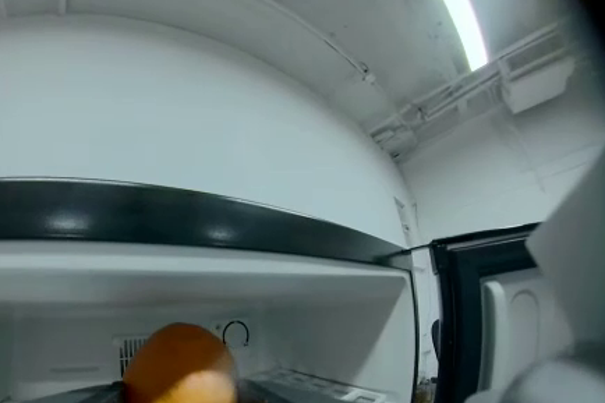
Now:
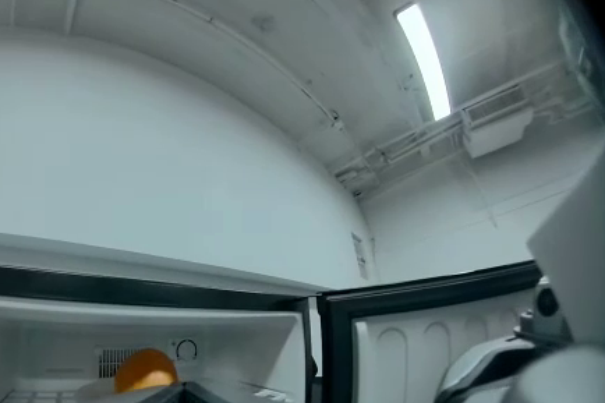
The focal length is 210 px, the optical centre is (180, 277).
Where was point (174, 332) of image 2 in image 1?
[218, 312]
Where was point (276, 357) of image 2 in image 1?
[372, 343]
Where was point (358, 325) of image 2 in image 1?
[491, 286]
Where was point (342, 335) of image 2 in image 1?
[470, 300]
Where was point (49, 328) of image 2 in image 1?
[51, 315]
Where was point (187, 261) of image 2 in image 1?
hidden
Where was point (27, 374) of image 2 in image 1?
[27, 376]
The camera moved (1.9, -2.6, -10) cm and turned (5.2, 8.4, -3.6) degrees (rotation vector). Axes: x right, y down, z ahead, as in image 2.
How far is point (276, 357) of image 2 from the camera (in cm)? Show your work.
In image 1: (372, 343)
Lens distortion: too large to triangulate
Estimated depth ≈ 27.7 cm
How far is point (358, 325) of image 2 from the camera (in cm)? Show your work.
In image 1: (491, 286)
Lens distortion: too large to triangulate
Estimated depth ≈ 20.1 cm
